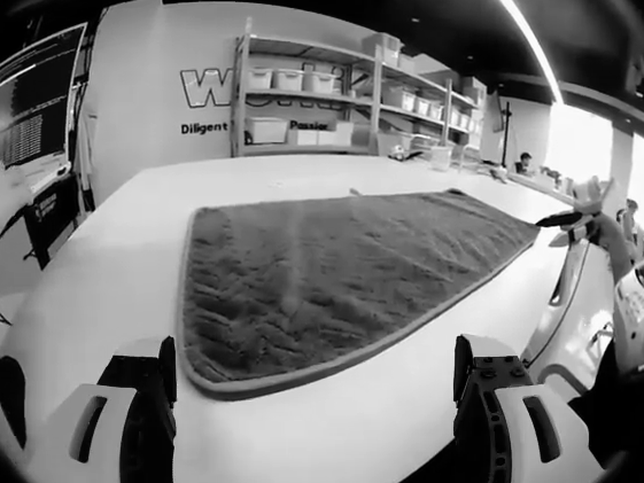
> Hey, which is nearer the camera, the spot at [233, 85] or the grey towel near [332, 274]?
The grey towel near [332, 274].
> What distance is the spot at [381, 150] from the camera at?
251.9 centimeters.
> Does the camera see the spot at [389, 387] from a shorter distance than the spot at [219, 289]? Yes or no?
Yes.
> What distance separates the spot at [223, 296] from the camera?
20.0 centimeters.
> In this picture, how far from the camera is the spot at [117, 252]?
24.7 centimeters.
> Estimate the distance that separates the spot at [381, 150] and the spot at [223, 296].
265.7 centimeters.
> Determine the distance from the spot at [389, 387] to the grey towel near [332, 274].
13.4 centimeters.
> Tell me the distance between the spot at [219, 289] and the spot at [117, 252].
19.1 centimeters.
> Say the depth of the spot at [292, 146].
231.0 centimeters.
